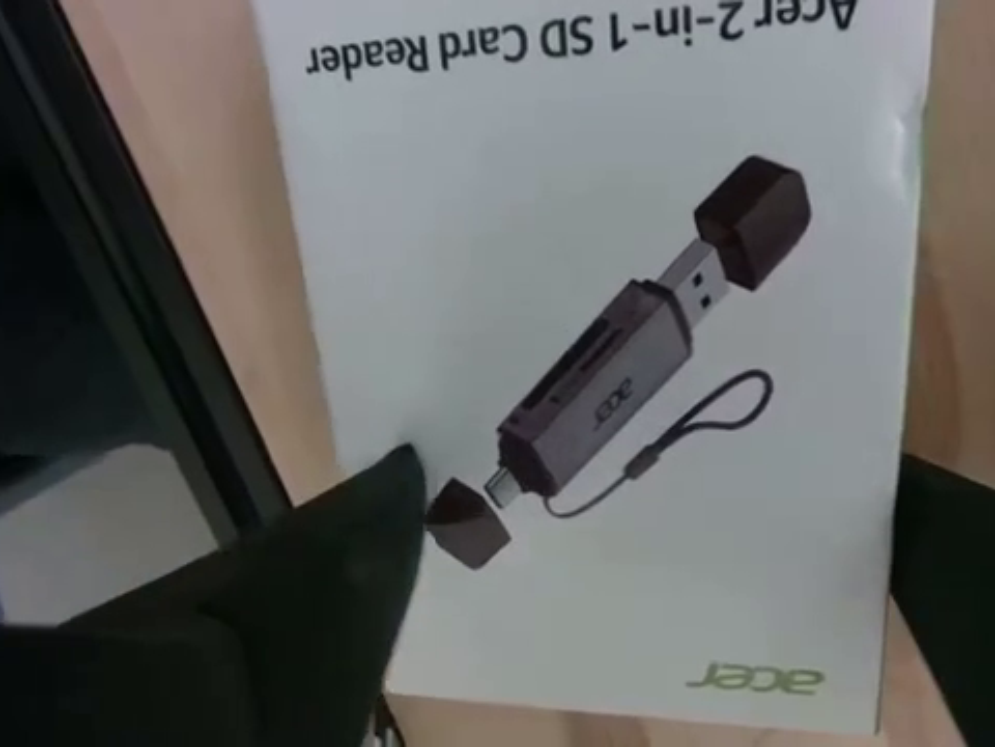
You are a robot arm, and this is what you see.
### which direction should the robot hand go, and how much, to face the packet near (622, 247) straight on
Left by 0.007 m, up by 0.041 m.

